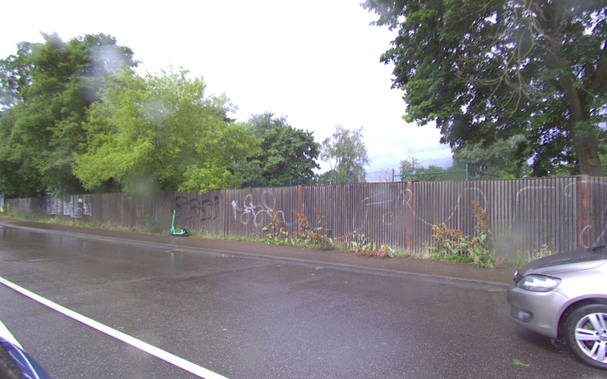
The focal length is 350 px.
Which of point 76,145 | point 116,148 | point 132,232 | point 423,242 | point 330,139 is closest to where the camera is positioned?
point 423,242

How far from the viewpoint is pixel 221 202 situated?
15212 millimetres

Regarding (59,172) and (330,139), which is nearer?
(59,172)

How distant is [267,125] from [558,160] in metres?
54.8

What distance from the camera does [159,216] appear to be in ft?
59.6

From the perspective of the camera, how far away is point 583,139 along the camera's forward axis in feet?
48.4

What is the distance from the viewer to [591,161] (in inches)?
572

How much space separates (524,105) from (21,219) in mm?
39739

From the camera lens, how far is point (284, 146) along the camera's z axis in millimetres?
64778

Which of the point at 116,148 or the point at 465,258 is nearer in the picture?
the point at 465,258

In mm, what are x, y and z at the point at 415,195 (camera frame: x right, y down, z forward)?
(3172, 167, 9922)

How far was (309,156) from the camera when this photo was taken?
73.9 m

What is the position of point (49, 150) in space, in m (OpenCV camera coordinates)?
(-15.65, -2.32, 22.24)

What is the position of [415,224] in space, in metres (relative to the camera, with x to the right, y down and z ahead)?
(3.18, 0.98, 9.94)

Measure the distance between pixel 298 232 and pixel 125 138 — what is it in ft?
32.3

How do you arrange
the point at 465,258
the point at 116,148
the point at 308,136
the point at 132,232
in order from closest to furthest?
the point at 465,258
the point at 116,148
the point at 132,232
the point at 308,136

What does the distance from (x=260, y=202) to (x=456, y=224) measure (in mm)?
7255

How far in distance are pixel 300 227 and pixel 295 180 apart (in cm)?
5248

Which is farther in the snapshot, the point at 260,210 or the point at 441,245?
the point at 260,210

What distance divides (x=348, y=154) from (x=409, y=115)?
211 ft

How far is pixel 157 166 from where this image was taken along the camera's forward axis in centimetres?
1653

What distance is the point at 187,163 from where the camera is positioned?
58.9ft

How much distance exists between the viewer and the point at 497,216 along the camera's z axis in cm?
863
